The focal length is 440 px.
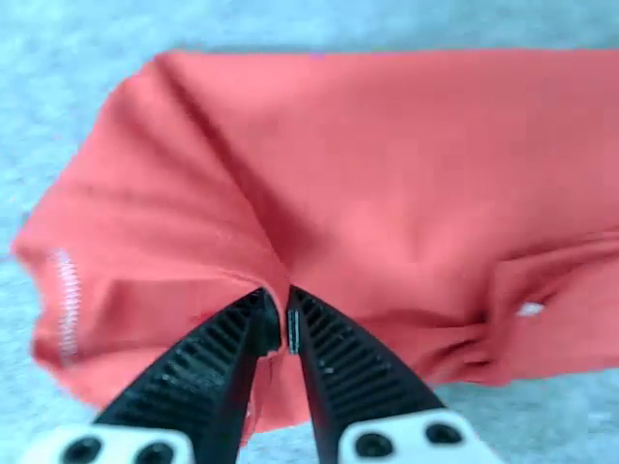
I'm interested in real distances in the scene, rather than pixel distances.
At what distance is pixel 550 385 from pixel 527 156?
0.380 ft

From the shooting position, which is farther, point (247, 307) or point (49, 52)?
point (49, 52)

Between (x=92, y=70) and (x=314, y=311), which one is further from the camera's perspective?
(x=92, y=70)

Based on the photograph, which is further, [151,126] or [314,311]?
[151,126]

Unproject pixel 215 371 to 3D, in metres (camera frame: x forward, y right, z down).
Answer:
(0.093, -0.017, 0.031)

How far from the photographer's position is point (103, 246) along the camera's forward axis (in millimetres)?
166

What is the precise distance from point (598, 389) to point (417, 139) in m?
0.156

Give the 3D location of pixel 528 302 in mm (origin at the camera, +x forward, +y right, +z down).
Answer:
(178, 93, 30)

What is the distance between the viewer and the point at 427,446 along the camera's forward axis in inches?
2.81

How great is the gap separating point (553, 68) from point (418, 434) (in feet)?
0.461

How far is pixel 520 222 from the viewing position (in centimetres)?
17.1

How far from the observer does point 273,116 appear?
0.524ft

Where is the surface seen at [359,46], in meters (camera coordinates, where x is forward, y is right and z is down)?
(0.158, 0.022, -0.065)

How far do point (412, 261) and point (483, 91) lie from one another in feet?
0.223

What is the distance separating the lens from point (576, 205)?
17.0 cm

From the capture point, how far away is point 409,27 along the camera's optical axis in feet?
0.518

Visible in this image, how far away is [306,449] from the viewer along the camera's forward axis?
224mm

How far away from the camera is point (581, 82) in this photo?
0.155 m

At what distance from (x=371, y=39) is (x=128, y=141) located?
96mm

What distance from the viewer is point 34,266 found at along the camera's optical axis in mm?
173

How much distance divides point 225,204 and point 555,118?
0.408ft
